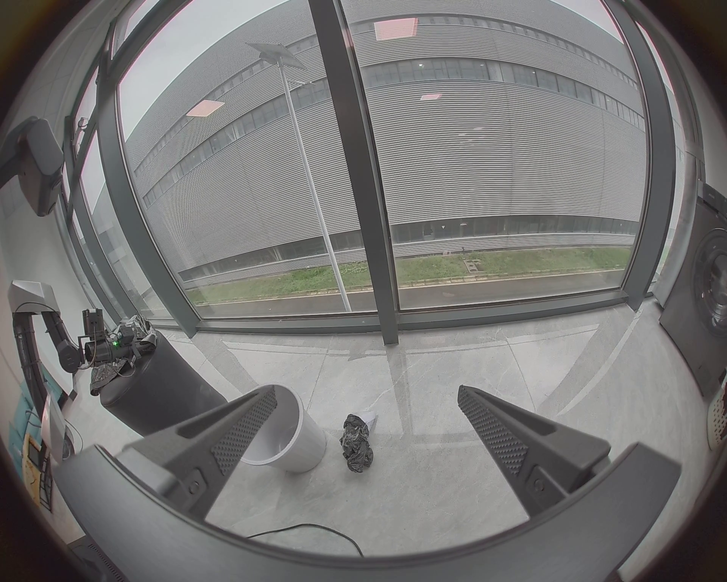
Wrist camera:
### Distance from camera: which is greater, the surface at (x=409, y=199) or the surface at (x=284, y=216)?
The surface at (x=284, y=216)

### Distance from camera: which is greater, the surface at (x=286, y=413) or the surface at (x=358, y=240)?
The surface at (x=358, y=240)

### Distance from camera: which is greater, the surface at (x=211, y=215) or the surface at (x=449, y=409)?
The surface at (x=211, y=215)

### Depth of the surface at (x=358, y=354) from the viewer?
825 millimeters

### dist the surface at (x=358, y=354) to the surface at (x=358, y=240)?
477 millimeters

